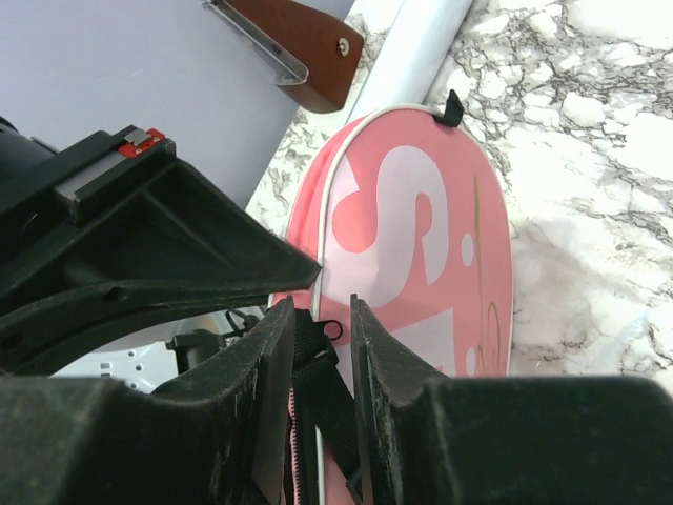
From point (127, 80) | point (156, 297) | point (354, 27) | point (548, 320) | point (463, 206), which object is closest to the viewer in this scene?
point (156, 297)

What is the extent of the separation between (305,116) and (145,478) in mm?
614

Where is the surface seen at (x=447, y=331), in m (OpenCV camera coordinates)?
(0.061, 0.044, 0.233)

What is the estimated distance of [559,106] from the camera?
0.357 m

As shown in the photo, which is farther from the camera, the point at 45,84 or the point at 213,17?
the point at 213,17

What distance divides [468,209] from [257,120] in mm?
491

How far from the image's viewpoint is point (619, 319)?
0.977 ft

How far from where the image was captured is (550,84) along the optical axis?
0.366 metres

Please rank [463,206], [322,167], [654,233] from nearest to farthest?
1. [322,167]
2. [463,206]
3. [654,233]

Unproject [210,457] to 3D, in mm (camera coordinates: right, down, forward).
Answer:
(-17, 27, 55)

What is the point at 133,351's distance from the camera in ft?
1.371

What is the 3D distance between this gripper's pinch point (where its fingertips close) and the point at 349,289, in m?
0.041

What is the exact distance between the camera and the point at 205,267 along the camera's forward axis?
16.9 cm

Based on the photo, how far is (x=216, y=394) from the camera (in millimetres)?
69

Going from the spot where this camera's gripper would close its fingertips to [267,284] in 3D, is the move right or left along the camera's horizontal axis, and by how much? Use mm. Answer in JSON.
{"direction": "left", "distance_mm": 24}

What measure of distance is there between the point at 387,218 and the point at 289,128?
1.568 feet

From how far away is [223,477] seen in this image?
62 mm

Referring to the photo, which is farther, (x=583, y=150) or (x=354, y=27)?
(x=354, y=27)

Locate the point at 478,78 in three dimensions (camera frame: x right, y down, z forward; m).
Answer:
(0.143, -0.180, 0.419)

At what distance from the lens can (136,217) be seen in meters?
0.168

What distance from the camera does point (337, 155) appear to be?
7.53 inches

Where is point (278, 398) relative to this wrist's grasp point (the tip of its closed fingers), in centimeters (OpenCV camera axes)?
(-1.0, 1.8, -4.2)

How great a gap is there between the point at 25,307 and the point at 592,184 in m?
0.369

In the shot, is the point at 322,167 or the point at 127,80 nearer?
the point at 322,167

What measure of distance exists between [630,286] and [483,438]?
0.334m

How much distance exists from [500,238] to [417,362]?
0.214 m

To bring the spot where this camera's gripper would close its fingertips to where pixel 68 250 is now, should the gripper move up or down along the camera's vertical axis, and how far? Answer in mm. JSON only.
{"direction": "up", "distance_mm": 21}
